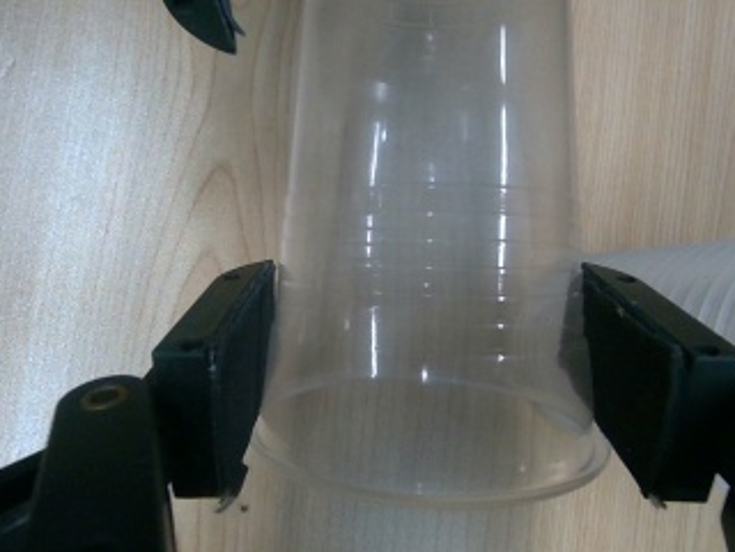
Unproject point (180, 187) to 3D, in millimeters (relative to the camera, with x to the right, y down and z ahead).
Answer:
(-59, -28, 158)

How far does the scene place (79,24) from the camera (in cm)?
15.2

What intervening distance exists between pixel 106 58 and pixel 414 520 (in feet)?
0.601

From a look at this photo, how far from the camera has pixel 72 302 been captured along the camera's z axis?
14.9cm

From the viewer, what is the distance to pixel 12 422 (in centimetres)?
14.3

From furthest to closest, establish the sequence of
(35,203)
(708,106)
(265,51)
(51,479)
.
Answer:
(708,106) > (265,51) > (35,203) > (51,479)

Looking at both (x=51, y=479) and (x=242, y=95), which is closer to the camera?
(x=51, y=479)

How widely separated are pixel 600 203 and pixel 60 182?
7.69 inches

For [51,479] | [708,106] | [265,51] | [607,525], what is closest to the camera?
[51,479]

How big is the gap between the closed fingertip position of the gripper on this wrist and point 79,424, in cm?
6.9

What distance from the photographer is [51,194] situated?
148 mm

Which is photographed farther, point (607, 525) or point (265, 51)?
point (607, 525)

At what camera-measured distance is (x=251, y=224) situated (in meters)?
0.164

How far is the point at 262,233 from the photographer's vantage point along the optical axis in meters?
0.165

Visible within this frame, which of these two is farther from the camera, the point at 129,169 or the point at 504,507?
the point at 504,507

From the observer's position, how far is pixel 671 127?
0.217 metres

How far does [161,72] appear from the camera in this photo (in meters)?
0.158

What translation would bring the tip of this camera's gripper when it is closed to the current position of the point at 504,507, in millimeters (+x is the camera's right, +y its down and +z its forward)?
(41, 80, 73)

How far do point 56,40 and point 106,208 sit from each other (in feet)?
0.172

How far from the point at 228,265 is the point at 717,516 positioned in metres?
0.233

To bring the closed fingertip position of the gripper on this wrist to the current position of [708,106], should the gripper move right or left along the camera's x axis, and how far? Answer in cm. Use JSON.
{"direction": "right", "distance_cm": 14.5}

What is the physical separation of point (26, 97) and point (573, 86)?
0.630 ft

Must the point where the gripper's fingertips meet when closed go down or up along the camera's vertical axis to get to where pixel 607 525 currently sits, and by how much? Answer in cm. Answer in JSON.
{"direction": "down", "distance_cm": 9.4}

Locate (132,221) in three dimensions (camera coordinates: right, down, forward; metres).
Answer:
(-0.073, -0.017, 0.154)

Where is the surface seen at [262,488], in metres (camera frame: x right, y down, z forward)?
(-0.034, 0.069, 0.162)

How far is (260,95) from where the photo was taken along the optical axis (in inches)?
6.55

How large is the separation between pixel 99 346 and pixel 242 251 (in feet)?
0.167
